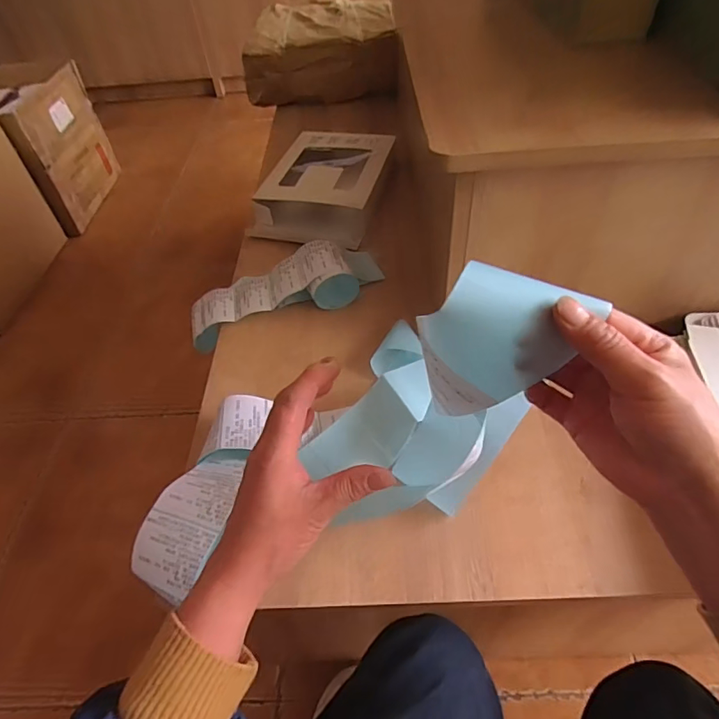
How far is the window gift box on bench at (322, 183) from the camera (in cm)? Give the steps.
Edge pixels: (248, 234), (394, 136)
Real span: about 34.0 cm
Span in the image = sqrt((394 - 248)^2 + (234 - 136)^2) = 176 px
Focal length: about 490 px
Depth = focal length * real span / span in the image = 490 * 34.0 / 176 = 94.7 cm
